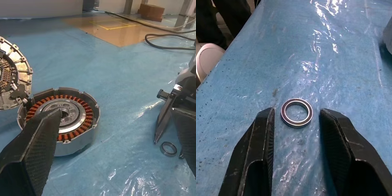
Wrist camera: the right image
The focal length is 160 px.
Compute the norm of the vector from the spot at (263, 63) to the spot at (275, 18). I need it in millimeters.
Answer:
76 mm
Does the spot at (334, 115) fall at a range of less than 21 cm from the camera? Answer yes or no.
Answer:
yes
